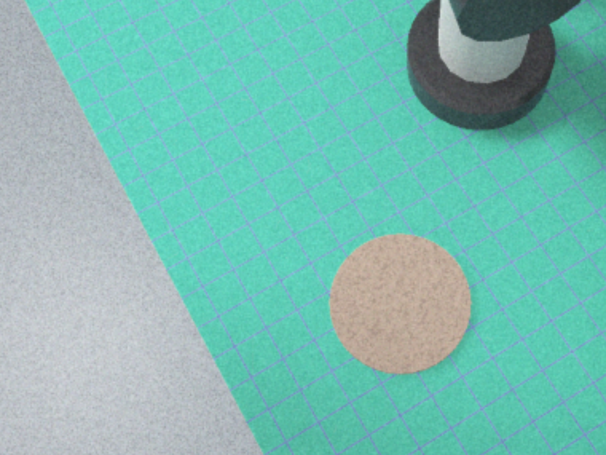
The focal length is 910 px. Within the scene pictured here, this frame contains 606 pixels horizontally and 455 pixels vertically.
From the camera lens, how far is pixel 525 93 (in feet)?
2.01

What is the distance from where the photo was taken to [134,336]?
4.393ft

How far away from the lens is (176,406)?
1302 mm

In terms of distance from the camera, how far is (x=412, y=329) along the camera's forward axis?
0.60 metres

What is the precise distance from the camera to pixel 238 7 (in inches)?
27.44

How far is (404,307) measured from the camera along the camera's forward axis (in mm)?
608

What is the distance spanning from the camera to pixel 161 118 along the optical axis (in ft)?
2.21

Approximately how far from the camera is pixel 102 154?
143.3 centimetres
